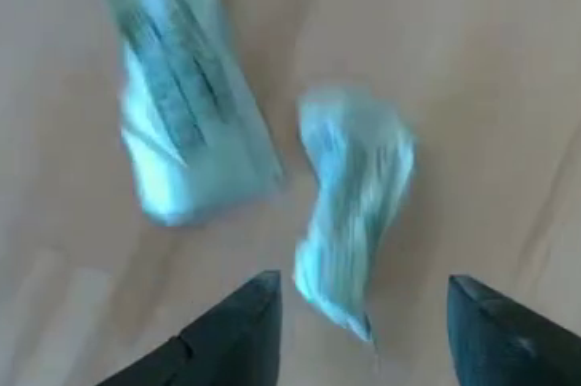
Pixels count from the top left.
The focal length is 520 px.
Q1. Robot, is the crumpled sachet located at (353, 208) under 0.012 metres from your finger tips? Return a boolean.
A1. false

